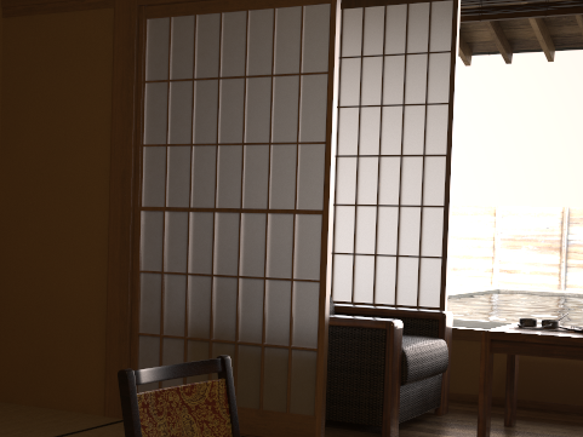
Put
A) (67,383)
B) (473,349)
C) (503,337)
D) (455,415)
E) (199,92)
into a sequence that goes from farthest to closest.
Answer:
(199,92)
(473,349)
(455,415)
(67,383)
(503,337)

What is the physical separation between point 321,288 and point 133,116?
1.23 meters

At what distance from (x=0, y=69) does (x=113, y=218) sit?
1.02 meters

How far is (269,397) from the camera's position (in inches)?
301

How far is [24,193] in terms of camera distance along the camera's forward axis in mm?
5284

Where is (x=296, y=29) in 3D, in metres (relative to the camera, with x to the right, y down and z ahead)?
(0.03, -1.47, 8.53)

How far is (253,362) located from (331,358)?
9.46ft

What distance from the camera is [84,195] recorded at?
513 cm

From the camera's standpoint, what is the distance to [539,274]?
39.3ft

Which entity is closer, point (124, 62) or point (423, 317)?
point (124, 62)

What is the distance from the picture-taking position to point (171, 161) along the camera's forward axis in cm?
890

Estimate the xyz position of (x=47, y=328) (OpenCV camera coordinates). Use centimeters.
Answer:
(-120, 54, 521)

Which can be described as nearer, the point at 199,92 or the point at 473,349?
the point at 473,349

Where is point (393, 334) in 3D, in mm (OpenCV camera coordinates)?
(451, 519, 4806)

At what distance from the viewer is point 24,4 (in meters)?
5.29

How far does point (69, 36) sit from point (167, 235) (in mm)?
3750

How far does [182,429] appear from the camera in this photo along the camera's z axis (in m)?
2.91

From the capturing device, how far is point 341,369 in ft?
16.1

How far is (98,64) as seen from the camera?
5106 mm

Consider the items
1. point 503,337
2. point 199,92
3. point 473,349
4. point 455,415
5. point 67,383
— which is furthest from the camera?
point 199,92

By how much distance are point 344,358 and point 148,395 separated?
221 centimetres

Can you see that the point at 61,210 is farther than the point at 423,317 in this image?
No

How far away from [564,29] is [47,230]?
3.90m
